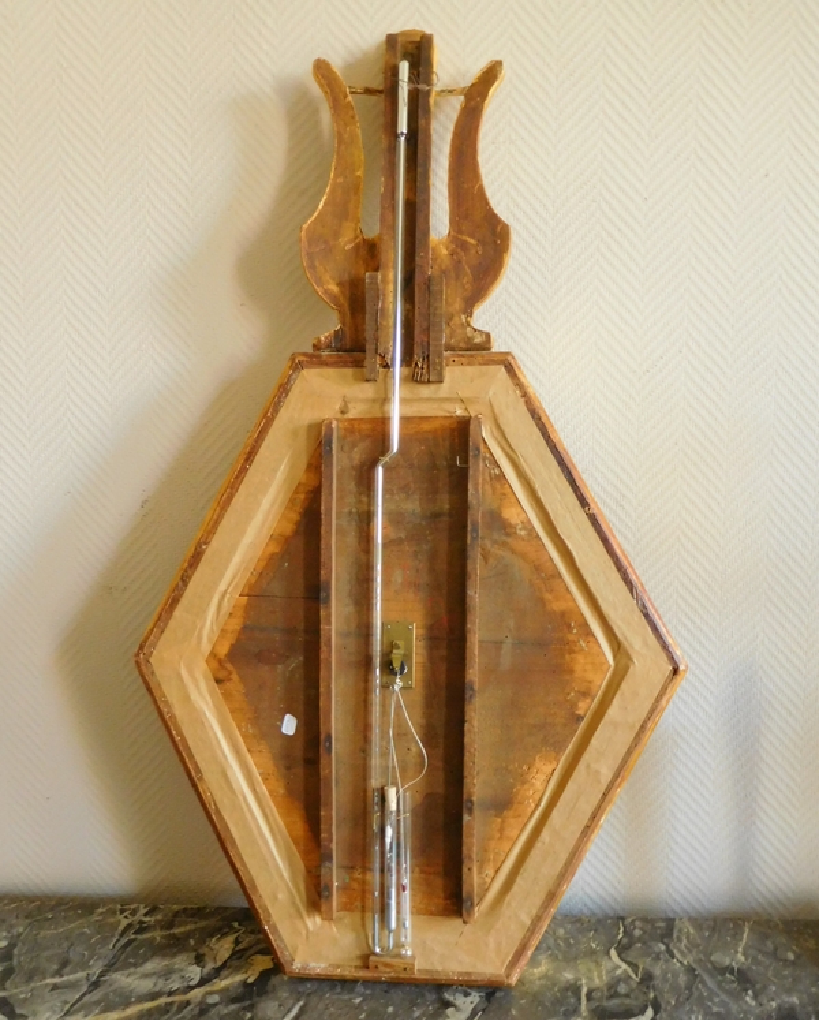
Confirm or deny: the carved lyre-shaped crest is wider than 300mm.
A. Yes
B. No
B
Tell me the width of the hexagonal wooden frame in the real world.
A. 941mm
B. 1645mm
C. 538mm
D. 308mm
C
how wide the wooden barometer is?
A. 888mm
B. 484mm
B
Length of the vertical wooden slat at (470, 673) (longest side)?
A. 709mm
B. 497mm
B
